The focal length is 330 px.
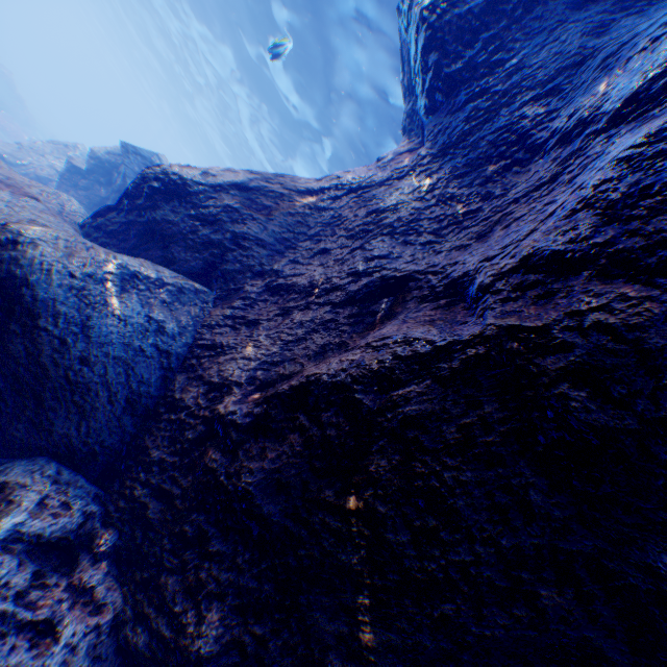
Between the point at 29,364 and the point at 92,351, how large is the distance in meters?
0.44

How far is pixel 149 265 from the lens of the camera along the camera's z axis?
3.49m

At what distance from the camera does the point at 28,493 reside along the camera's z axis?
2.18 metres

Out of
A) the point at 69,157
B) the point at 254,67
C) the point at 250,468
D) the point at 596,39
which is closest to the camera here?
the point at 250,468

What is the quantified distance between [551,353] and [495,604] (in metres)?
1.08

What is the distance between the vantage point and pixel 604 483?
1.30m

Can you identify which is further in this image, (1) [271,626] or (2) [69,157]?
(2) [69,157]

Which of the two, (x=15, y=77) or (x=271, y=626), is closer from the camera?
(x=271, y=626)

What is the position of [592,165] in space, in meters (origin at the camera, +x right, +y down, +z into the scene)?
(1.53, -0.99, 1.97)

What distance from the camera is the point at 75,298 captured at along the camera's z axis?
269 centimetres

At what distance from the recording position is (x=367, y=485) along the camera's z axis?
1.76 meters

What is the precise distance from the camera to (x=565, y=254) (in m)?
1.58

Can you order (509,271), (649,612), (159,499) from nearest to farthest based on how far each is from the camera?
1. (649,612)
2. (509,271)
3. (159,499)

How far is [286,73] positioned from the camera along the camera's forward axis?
51.1ft

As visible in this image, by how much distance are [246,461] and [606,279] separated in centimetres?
213

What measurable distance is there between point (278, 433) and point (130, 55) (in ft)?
196

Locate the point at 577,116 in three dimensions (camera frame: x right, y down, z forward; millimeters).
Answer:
(1740, -1547, 2375)

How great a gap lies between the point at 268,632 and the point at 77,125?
110 meters

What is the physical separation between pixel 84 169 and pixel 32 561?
1060 cm

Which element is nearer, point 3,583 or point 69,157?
point 3,583

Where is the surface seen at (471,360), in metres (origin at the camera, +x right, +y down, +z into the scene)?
(0.69, 0.13, 1.67)

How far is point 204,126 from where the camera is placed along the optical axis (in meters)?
34.2

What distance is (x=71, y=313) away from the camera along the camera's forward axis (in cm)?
265
